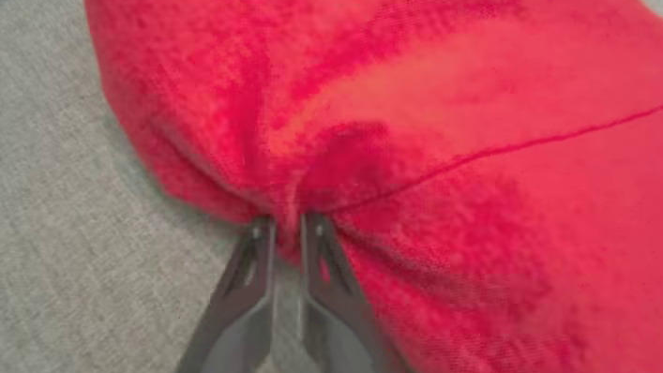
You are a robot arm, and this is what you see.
Estimate depth: point (49, 275). (Unit: centimetres) A rough figure will do.

11

Estimate the distance from the camera to point (16, 316). (Unit: centimetres) A rough figure will do.

10

Is the camera more than 17 cm away from point (107, 251)?

No.

Estimate the camera's range to point (87, 213). (Unit: centimetres) A rough figure will do.

12

From this vantage point, how far off is point (97, 264) in centimetres? A rough figure will do.

11

From where this photo was taken, how far away is point (107, 296) in centimetres? A rough figure will do.

11

What distance is point (13, 346) from the camera at in centimetres? A rough figure will do.

10

Give the 3D distance separating point (87, 213) and point (49, 275). (Unit: centimetres) A rough figure will do.

2

